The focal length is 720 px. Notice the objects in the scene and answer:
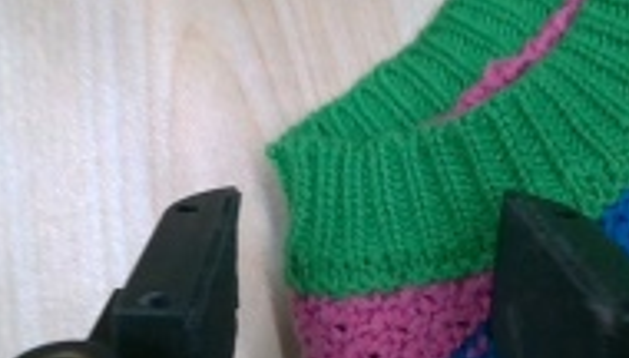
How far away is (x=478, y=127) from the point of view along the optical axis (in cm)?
9.8

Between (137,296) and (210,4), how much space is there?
0.082 m

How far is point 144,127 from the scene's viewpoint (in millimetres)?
132

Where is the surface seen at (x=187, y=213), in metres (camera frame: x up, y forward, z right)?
(-0.005, 0.094, -0.017)

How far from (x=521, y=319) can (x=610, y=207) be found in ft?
0.066

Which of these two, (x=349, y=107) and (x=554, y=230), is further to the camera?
(x=349, y=107)

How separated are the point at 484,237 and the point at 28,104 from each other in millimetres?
89

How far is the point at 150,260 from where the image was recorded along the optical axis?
0.079 metres

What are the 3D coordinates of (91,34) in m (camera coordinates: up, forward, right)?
(0.028, 0.138, -0.043)

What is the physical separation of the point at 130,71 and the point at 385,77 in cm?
5.1

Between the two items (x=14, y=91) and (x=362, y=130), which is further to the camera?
(x=14, y=91)

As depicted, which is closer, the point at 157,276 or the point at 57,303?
the point at 157,276

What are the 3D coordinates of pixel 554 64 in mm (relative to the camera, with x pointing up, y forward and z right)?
(16, 99, 33)

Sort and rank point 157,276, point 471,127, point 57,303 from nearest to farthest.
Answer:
point 157,276
point 471,127
point 57,303

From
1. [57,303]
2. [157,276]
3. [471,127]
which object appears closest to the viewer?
[157,276]

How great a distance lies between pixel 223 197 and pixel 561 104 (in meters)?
0.047

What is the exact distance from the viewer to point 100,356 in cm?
6.6

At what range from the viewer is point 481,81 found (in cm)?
10.5

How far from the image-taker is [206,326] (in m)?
0.074

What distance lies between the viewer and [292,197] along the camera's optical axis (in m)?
0.101

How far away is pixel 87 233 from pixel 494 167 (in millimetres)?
72

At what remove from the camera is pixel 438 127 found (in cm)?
10.0

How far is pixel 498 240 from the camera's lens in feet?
0.300
